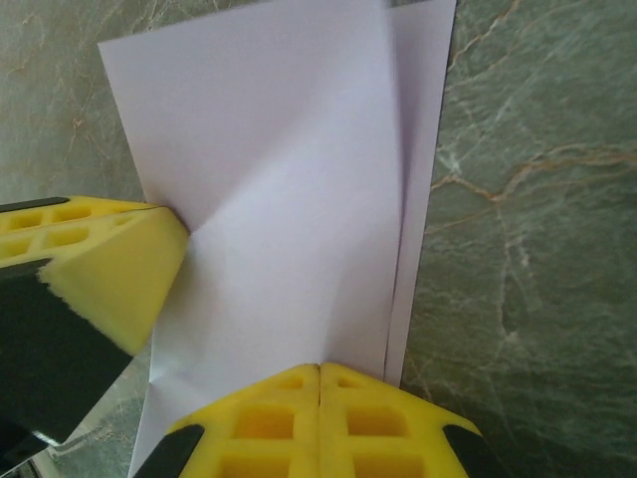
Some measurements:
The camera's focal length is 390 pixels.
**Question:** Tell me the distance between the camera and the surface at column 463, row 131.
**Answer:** 67 mm

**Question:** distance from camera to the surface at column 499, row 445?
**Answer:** 68 mm

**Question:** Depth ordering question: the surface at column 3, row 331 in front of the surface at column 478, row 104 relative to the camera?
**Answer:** no

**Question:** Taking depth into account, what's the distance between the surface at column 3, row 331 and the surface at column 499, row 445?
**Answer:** 108 mm

